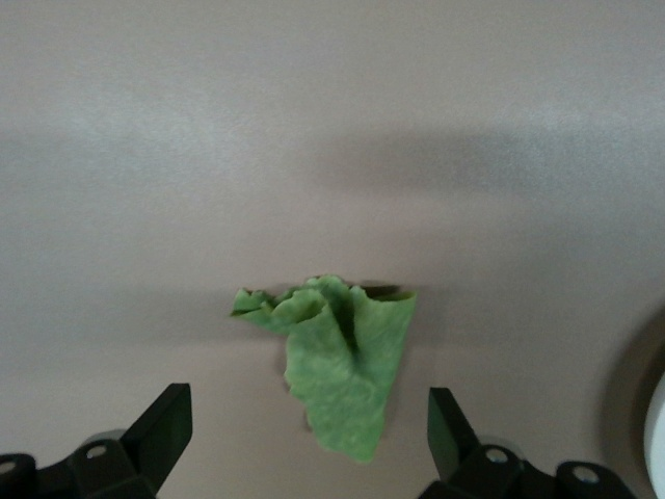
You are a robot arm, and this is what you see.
Q1. Please determine how far apart the point at (537,315) and the lettuce at (337,365) are. Use a full sentence. It may not be in the frame, in which case answer None.
A1. The distance separating the point at (537,315) and the lettuce at (337,365) is roughly 0.125 m.

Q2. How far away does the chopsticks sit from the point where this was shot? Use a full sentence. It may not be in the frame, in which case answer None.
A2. None

